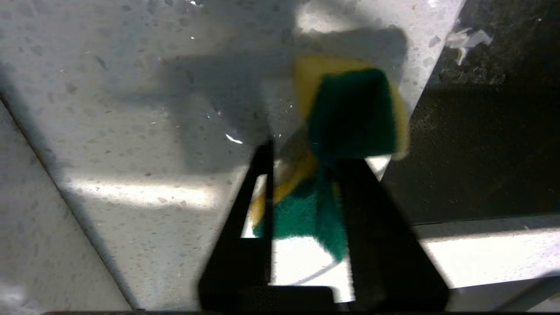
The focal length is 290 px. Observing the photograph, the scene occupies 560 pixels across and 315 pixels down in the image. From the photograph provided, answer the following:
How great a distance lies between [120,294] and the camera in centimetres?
18.8

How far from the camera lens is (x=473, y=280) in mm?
278

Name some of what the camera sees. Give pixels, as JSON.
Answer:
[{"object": "sponge", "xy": [349, 113]}]

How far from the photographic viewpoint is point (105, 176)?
0.130 metres

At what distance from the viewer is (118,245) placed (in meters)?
0.158

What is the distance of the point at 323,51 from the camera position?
111mm

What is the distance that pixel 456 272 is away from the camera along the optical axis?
258mm
